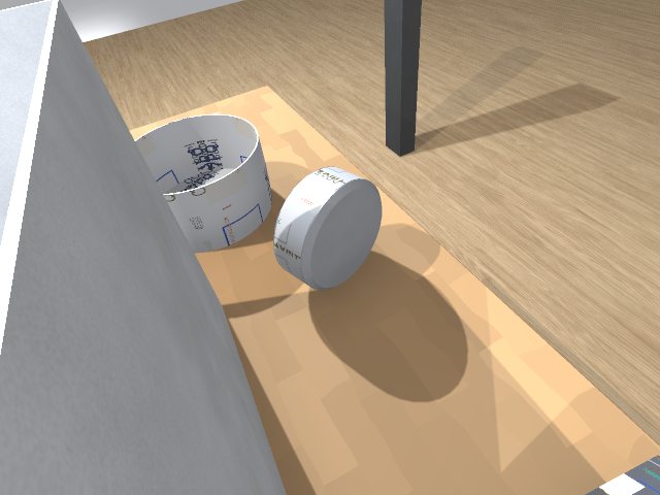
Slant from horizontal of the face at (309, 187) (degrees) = 11
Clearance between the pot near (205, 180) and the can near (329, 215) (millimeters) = 69
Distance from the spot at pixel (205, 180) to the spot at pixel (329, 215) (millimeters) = 215
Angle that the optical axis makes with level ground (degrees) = 46
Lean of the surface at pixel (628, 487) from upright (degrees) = 48
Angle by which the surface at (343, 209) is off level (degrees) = 90
